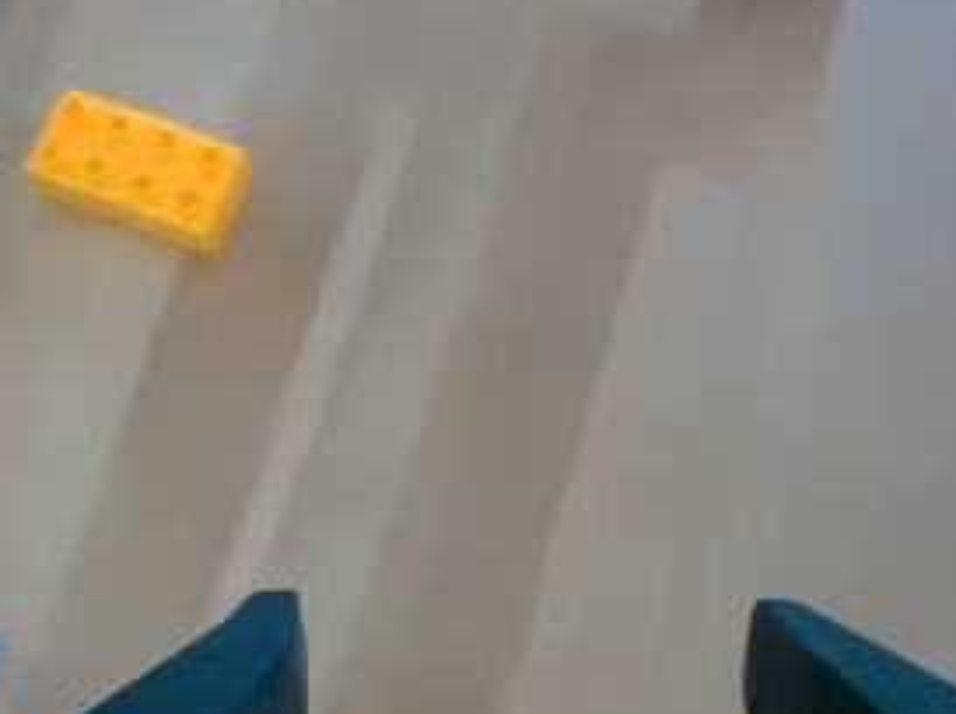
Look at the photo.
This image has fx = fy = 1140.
> Am I right that the yellow block at pixel (x=159, y=176) is wider than 0.6 inches?
Yes.
> The yellow block at pixel (x=159, y=176) — how long is it? A rough figure will do.
3 inches.
